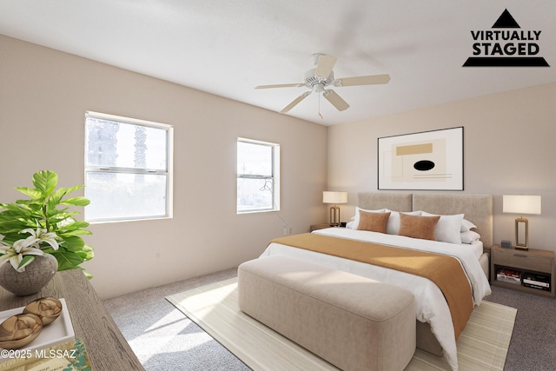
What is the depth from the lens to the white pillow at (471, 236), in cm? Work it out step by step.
Edge pixels: (460, 237), (480, 237)
Physical span across the view: about 25.3 cm
Span in pixels = 480 - 460 = 20 px
Focal length: about 260 px
Distance = focal length * physical span / span in pixels = 260 * 25.3 / 20 = 328.9 cm
